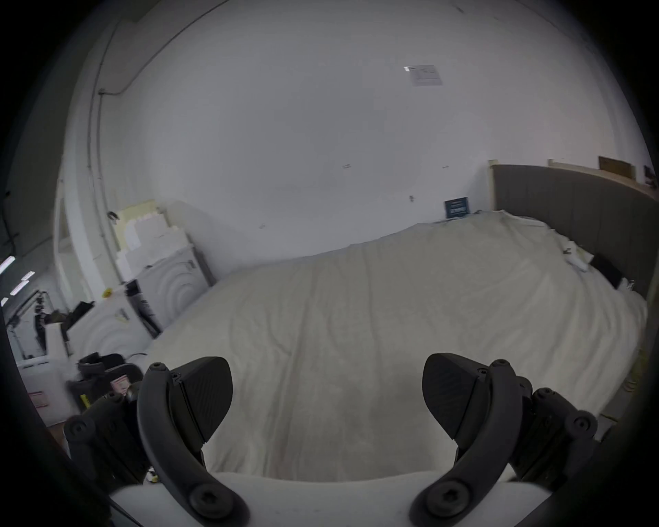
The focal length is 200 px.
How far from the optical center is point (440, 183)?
3.396 feet

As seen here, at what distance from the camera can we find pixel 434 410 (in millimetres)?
68

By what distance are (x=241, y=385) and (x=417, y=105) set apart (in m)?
1.557

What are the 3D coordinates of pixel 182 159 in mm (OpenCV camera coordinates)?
(-1155, -825, 1099)

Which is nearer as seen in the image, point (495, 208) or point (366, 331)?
point (366, 331)

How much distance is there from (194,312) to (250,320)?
0.492m

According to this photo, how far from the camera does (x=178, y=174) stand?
1.154m

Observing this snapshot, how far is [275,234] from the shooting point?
1286mm

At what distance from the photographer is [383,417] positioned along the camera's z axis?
0.895ft

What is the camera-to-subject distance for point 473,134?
0.854 metres

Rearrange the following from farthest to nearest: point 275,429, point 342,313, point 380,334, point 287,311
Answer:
point 287,311 > point 342,313 > point 380,334 > point 275,429

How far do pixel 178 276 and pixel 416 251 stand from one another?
1.459 m

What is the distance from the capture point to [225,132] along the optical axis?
1015 millimetres

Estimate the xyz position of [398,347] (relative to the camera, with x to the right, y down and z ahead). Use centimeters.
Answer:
(15.9, 19.3, 40.6)

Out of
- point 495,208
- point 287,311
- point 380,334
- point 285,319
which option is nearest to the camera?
point 380,334

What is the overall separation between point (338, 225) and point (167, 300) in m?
1.218

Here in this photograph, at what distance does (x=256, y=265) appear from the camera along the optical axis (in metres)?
1.387

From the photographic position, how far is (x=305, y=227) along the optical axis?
1.246 metres

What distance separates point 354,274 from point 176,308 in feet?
3.780

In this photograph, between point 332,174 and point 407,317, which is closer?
point 407,317

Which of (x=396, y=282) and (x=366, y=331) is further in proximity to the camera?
(x=396, y=282)

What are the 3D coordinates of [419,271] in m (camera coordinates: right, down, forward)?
(0.326, 0.027, 0.658)

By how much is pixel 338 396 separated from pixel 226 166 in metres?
1.428
